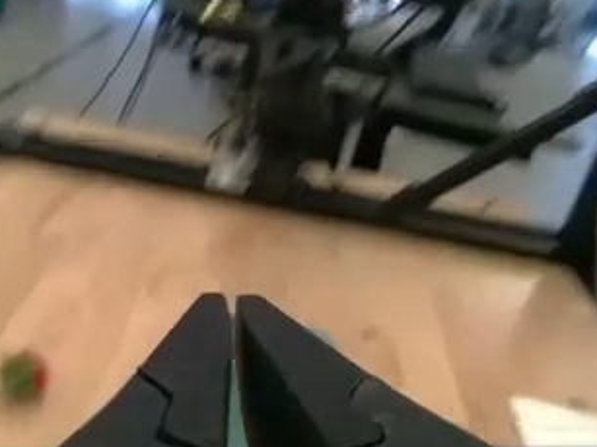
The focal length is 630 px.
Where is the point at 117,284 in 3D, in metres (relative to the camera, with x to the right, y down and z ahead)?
(-0.168, 0.057, 0.567)

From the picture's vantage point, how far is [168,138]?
2.880 feet

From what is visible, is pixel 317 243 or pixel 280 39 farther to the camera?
pixel 317 243

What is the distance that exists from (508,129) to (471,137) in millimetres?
53

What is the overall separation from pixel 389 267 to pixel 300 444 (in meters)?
0.647

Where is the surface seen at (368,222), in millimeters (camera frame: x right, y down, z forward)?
(80, -1, 784)

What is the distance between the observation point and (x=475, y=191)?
36.68 inches

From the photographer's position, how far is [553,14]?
451.5 cm

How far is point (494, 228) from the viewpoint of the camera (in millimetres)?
828

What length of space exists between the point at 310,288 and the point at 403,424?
57.0 cm

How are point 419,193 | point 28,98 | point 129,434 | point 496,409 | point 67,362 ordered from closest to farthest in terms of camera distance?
1. point 129,434
2. point 67,362
3. point 496,409
4. point 419,193
5. point 28,98

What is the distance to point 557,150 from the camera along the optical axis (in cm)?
104.0

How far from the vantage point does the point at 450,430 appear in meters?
0.066

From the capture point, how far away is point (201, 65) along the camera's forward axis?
2.008 ft

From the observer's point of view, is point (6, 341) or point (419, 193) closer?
point (6, 341)

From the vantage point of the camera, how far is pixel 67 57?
13.168 feet

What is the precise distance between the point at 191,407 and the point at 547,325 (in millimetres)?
662

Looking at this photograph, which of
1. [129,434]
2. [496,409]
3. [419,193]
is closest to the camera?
[129,434]

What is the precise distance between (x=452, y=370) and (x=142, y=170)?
42.5 centimetres

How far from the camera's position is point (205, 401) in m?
0.067

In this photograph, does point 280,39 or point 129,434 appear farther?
point 280,39

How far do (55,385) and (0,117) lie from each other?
2902 mm

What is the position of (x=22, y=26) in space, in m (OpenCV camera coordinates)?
(-2.107, -1.524, 4.521)
